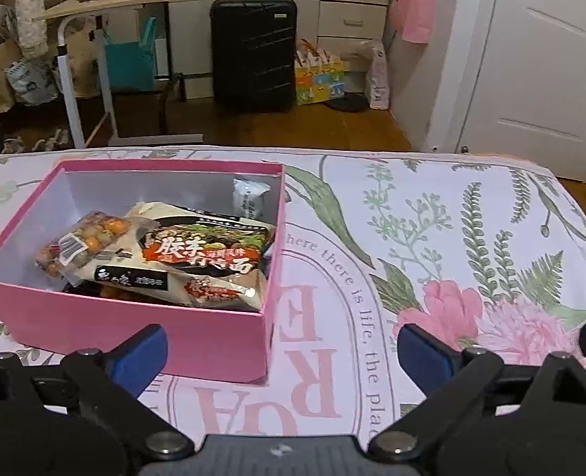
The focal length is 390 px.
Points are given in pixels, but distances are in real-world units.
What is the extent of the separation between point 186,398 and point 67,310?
0.132 metres

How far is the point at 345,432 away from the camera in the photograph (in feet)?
1.018

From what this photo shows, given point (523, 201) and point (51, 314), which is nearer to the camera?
point (51, 314)

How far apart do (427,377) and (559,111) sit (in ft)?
5.773

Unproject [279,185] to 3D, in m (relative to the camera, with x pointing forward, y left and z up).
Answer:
(0.427, 0.015, 0.058)

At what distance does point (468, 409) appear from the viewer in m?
0.072

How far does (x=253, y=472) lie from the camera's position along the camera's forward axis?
0.053 m

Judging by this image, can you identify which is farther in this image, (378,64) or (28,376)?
(378,64)

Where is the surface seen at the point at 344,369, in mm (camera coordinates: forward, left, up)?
(358, -50, -126)

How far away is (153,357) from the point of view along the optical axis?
0.119 metres

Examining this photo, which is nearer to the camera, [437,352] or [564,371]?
[564,371]

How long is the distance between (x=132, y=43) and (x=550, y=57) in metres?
1.668

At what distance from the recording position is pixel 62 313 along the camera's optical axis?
29.0 centimetres

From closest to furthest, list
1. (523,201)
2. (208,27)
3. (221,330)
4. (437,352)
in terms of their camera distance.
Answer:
(437,352)
(221,330)
(523,201)
(208,27)

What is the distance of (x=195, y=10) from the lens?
148.3cm

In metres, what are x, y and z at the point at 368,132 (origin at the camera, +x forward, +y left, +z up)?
(1.678, -0.337, 0.468)

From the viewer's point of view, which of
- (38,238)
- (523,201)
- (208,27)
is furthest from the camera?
(208,27)

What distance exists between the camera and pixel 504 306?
417 mm

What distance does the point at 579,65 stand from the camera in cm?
118.4

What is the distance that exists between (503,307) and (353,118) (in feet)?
4.955

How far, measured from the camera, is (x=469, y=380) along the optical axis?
0.081 meters

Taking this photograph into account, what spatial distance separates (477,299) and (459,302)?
1.02 inches

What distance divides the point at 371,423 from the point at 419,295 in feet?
0.532
